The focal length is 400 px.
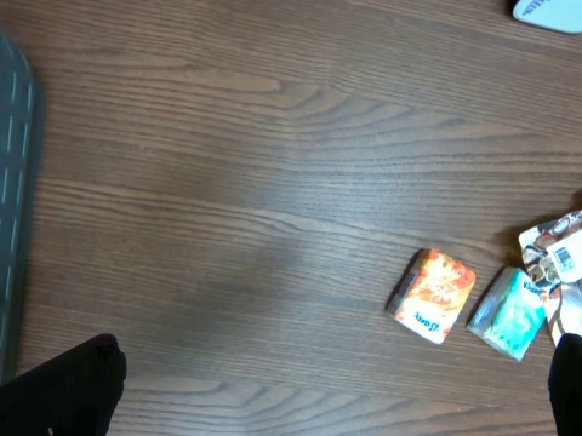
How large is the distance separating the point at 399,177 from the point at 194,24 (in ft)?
0.782

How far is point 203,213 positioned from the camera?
365 millimetres

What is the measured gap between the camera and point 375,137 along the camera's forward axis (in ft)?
1.237

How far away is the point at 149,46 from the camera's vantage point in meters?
0.363

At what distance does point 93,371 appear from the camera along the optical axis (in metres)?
0.087

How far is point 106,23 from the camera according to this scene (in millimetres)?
361

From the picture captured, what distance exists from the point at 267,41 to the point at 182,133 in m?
0.117

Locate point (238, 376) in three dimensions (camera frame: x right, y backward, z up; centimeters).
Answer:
(-4.8, -36.6, -14.6)

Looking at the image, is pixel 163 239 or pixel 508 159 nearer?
pixel 163 239

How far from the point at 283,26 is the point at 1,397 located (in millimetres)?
373

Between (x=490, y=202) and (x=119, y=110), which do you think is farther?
(x=490, y=202)

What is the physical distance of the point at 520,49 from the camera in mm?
390

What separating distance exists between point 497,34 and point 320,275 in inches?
12.00

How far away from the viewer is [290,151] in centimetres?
37.1

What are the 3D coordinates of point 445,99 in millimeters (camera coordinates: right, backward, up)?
(154, -383, 118)

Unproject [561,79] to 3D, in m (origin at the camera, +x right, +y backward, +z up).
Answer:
(0.285, -0.393, 0.146)

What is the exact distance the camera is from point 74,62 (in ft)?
1.177

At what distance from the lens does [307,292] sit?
1.217 ft

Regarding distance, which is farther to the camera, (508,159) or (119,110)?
(508,159)

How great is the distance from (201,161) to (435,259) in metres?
0.231

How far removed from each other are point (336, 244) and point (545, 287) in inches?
8.09
